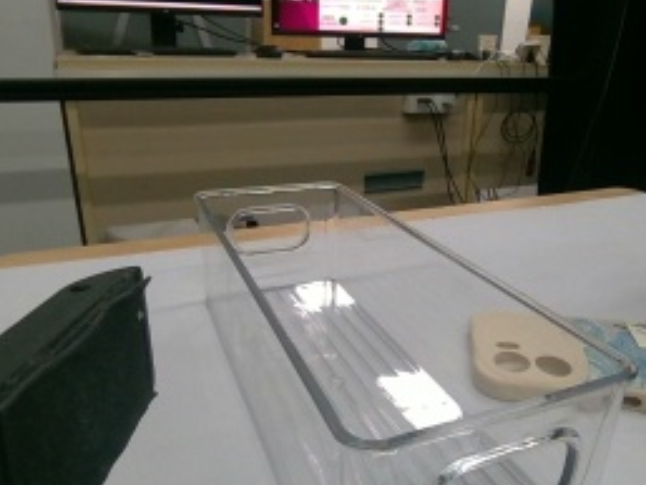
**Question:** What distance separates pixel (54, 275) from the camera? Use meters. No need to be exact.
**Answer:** about 0.41 m

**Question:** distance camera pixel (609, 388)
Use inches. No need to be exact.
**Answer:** about 6 in

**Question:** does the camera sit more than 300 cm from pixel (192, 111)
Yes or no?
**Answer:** no

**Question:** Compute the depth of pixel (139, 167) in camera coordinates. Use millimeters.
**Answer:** about 1451 mm

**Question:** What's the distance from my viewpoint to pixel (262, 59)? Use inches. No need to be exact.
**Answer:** about 61 in

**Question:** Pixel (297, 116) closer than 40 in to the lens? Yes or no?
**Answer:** no

